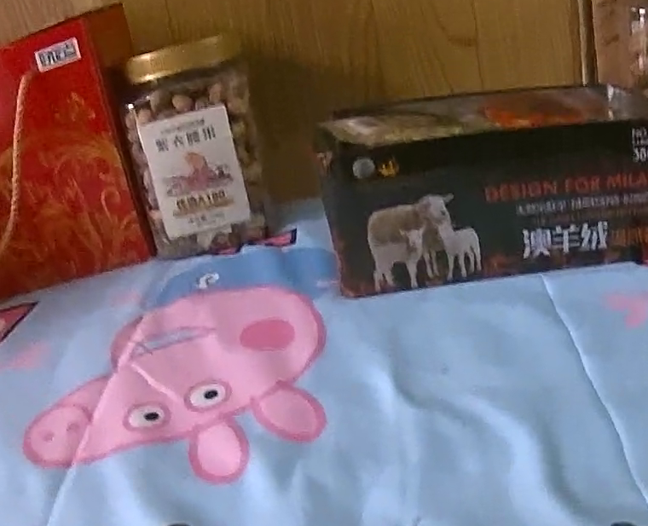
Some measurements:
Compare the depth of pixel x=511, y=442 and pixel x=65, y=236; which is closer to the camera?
Looks like pixel x=511, y=442.
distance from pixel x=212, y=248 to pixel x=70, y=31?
19.7 cm
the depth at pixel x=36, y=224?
Roughly 46.9 cm from the viewpoint.
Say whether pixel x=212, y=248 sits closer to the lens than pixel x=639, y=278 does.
no
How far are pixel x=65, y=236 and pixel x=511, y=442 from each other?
About 38.2 cm.
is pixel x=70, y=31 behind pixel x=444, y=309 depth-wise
yes
